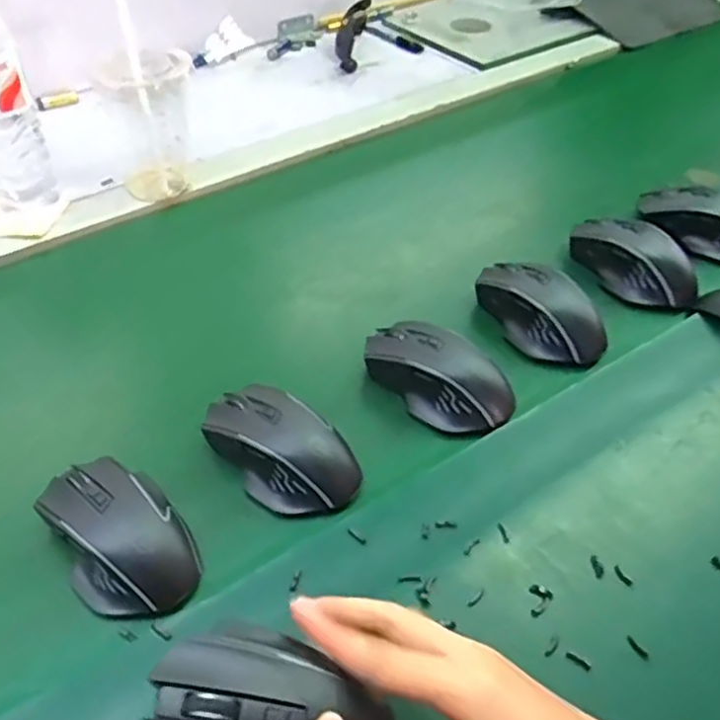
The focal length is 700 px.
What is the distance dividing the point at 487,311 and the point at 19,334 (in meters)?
0.595

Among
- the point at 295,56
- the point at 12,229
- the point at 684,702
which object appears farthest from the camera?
the point at 295,56

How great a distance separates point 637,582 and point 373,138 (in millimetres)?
588

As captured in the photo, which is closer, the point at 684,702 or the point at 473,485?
the point at 684,702

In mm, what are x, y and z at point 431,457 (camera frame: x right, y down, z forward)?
(47, 70, 492)

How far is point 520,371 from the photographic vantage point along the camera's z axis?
1.859 feet

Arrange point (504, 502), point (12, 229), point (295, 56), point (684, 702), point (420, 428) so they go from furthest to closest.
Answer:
point (295, 56)
point (12, 229)
point (420, 428)
point (504, 502)
point (684, 702)

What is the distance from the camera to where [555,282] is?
583 millimetres

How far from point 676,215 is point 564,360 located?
0.223m

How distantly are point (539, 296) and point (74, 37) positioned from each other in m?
0.666

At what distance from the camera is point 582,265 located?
66.9 centimetres

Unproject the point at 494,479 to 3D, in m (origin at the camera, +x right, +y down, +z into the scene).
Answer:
(0.086, 0.081, 0.473)

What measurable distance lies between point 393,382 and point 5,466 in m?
0.604

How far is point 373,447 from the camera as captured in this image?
0.504 meters

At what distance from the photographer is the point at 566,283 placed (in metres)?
0.583

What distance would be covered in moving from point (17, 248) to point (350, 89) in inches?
19.78

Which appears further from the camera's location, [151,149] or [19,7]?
[19,7]

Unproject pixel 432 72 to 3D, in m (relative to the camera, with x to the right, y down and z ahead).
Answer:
(0.086, -0.367, 0.953)

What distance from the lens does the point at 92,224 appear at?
2.210ft

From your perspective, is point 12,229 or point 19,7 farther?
point 19,7

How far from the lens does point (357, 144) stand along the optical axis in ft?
2.755

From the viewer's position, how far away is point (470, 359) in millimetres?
520

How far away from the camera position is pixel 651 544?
447 mm
